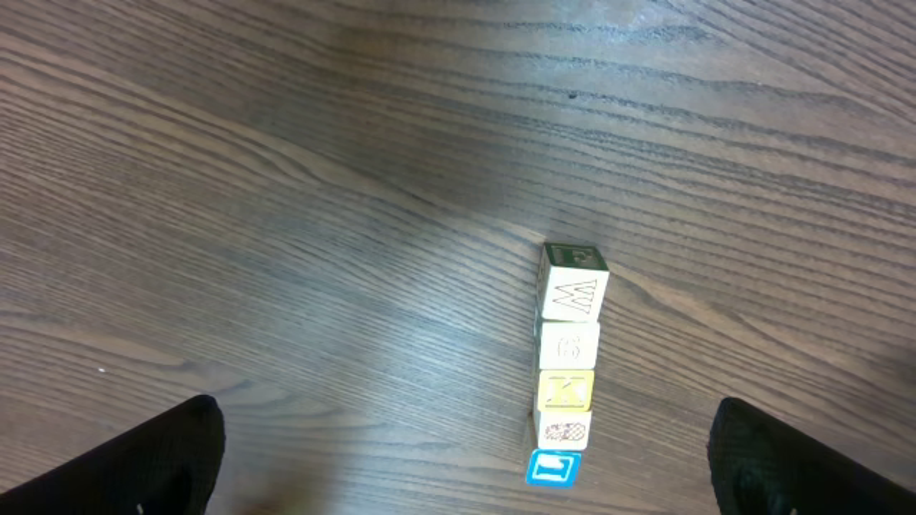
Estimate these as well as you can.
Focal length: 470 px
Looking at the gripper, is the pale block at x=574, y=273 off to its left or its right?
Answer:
The pale block at x=574, y=273 lies to the gripper's right.
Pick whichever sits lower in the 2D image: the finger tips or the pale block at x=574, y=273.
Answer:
The finger tips are lower in the 2D image.
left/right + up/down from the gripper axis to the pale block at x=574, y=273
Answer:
To center the pale block at x=574, y=273 on the tool axis, the gripper moves 5.7 cm right and 3.6 cm down.
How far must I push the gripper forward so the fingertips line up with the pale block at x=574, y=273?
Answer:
The forward offset of the pale block at x=574, y=273 from the gripper's fingertips along the gripper's pointing direction is 13.3 cm.
